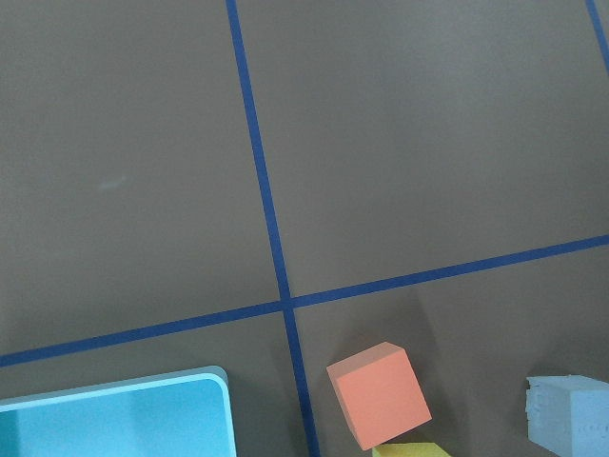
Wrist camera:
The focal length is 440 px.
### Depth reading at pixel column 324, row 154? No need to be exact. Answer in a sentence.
From the lens, pixel column 324, row 154 is about 446 mm away.

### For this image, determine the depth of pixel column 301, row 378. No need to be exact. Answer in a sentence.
From where the picture was taken, pixel column 301, row 378 is about 414 mm away.

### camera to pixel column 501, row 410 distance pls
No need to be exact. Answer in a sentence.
The estimated depth of pixel column 501, row 410 from the camera is 428 mm.

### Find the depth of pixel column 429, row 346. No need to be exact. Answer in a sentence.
The distance between the camera and pixel column 429, row 346 comes out to 429 mm.

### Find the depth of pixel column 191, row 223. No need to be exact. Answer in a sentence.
Judging by eye, pixel column 191, row 223 is 424 mm from the camera.

